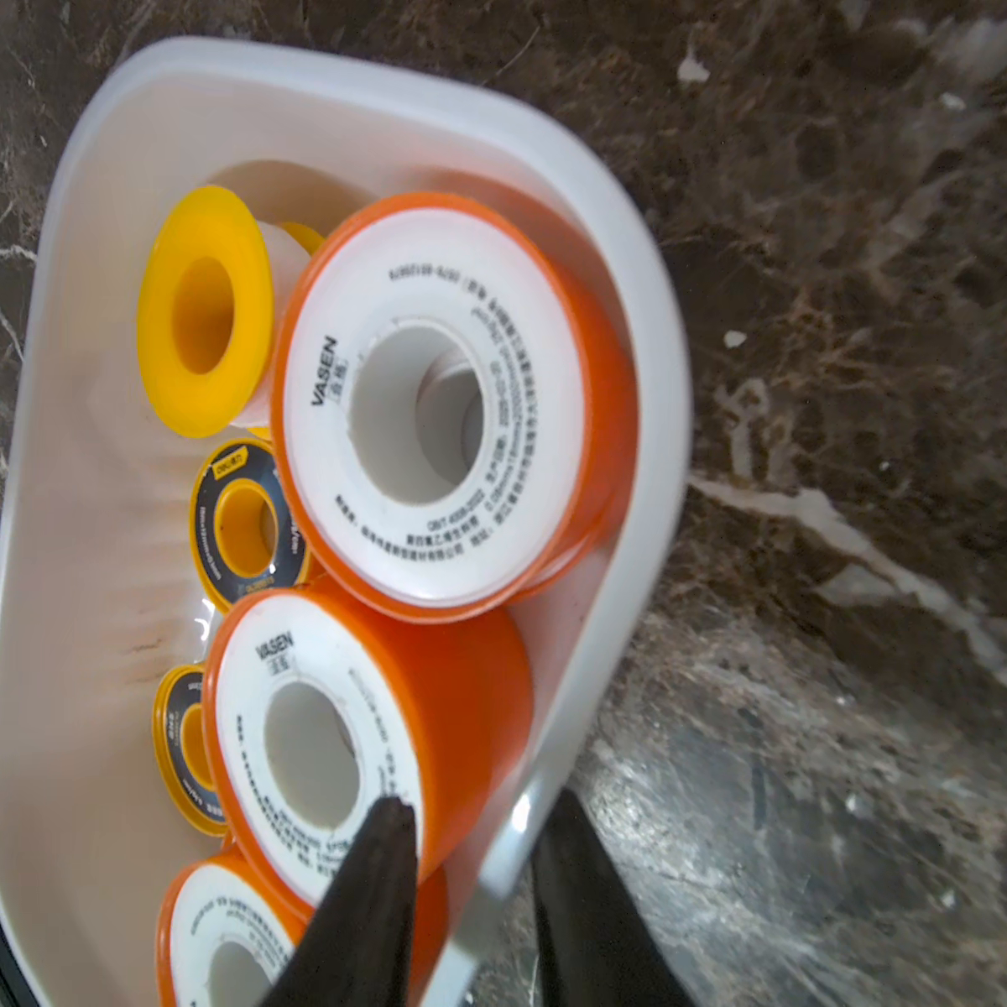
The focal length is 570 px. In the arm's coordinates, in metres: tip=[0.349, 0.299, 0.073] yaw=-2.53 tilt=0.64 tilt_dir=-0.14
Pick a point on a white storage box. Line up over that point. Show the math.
White storage box: pixel (310, 131)
Spot straight below the gripper: (586, 698)
Error right in the image ≈ -0.043 m
Error up in the image ≈ 0.119 m
Image right, in the arm's axes = (cos(yaw), sin(yaw)) = (cos(-2.53), sin(-2.53)) = (-0.819, -0.574)
Image up, in the arm's axes = (-sin(yaw), cos(yaw)) = (0.574, -0.819)
Move = error right * image right + error up * image up = -0.043 * (-0.819, -0.574) + 0.119 * (0.574, -0.819) = (0.104, -0.073) m
Target = tip + move = (0.349, 0.299) + (0.104, -0.073) = (0.453, 0.226) m
Length of the move = sqrt(0.104^2 + (-0.073)^2) = 0.127 m
Lined up already (within 0.02 m)? 0.127 >= 0.02, so no
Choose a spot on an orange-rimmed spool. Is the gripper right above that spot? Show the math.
Orange-rimmed spool: pixel (242, 928)
Spot straight below the gripper: (586, 698)
Error right in the image ≈ -0.073 m
Error up in the image ≈ -0.052 m
Image right, in the arm's axes = (cos(yaw), sin(yaw)) = (cos(-2.53), sin(-2.53)) = (-0.819, -0.574)
Image up, in the arm's axes = (-sin(yaw), cos(yaw)) = (0.574, -0.819)
Move = error right * image right + error up * image up = -0.073 * (-0.819, -0.574) + (-0.052) * (0.574, -0.819) = (0.030, 0.084) m
Target = tip + move = (0.349, 0.299) + (0.030, 0.084) = (0.379, 0.383) m
Length of the move = sqrt(0.030^2 + 0.084^2) = 0.089 m
Lined up (within 0.02 m)? 0.089 >= 0.02, so no
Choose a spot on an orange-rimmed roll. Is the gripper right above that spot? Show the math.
Orange-rimmed roll: pixel (433, 536)
Spot straight below the gripper: (586, 698)
Error right in the image ≈ -0.013 m
Error up in the image ≈ 0.044 m
Image right, in the arm's axes = (cos(yaw), sin(yaw)) = (cos(-2.53), sin(-2.53)) = (-0.819, -0.574)
Image up, in the arm's axes = (-sin(yaw), cos(yaw)) = (0.574, -0.819)
Move = error right * image right + error up * image up = -0.013 * (-0.819, -0.574) + 0.044 * (0.574, -0.819) = (0.036, -0.029) m
Target = tip + move = (0.349, 0.299) + (0.036, -0.029) = (0.385, 0.270) m
Length of the move = sqrt(0.036^2 + (-0.029)^2) = 0.046 m
Lined up (within 0.02 m)? 0.046 >= 0.02, so no
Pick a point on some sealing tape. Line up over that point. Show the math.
Sealing tape: pixel (226, 263)
Spot straight below the gripper: (586, 698)
Error right in the image ≈ -0.074 m
Error up in the image ≈ 0.101 m
Image right, in the arm's axes = (cos(yaw), sin(yaw)) = (cos(-2.53), sin(-2.53)) = (-0.819, -0.574)
Image up, in the arm's axes = (-sin(yaw), cos(yaw)) = (0.574, -0.819)
Move = error right * image right + error up * image up = -0.074 * (-0.819, -0.574) + 0.101 * (0.574, -0.819) = (0.119, -0.040) m
Target = tip + move = (0.349, 0.299) + (0.119, -0.040) = (0.468, 0.259) m
Length of the move = sqrt(0.119^2 + (-0.040)^2) = 0.126 m
Lined up already (within 0.02 m)? 0.126 >= 0.02, so no
